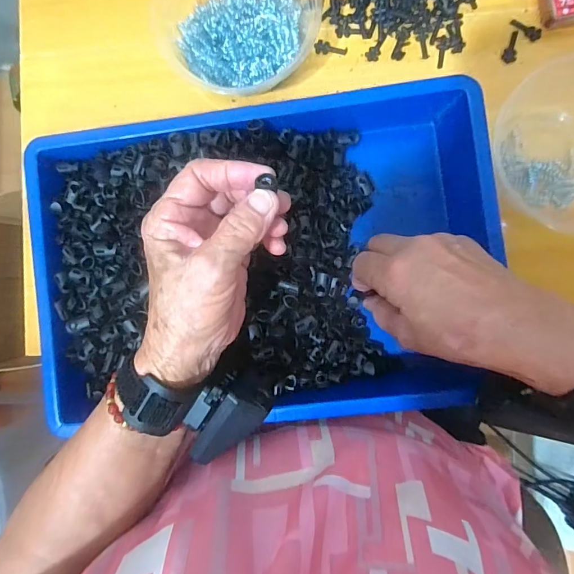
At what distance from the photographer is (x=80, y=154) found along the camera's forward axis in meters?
0.326

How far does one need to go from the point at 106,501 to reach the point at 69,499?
0.023m

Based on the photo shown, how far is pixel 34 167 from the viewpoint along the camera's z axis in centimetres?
30.0

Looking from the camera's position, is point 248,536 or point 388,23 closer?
point 248,536

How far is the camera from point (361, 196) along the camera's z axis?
13.66 inches

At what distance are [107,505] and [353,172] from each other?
1.037 feet

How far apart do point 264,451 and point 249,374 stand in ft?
0.193

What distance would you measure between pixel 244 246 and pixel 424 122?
0.767 feet

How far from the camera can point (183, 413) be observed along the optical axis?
10.20 inches

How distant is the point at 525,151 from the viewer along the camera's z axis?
1.156 feet

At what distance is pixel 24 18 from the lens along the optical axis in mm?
355

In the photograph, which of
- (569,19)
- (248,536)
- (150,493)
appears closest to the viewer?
(248,536)

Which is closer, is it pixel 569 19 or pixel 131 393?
pixel 131 393

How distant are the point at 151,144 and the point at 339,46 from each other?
201mm

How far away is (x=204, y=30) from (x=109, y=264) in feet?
0.740

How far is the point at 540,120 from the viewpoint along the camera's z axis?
1.148 ft

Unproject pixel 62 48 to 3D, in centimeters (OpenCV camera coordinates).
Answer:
(-23.1, -24.5, 36.3)

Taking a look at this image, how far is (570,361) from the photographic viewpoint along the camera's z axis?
9.02 inches

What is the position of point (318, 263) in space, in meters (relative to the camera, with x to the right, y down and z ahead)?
(0.026, -0.023, 0.336)

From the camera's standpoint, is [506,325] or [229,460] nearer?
[506,325]

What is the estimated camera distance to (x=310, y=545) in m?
0.231

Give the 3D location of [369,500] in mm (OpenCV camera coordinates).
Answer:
(51, 136, 269)

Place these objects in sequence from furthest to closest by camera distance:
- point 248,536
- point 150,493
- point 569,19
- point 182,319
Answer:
point 569,19 → point 150,493 → point 248,536 → point 182,319
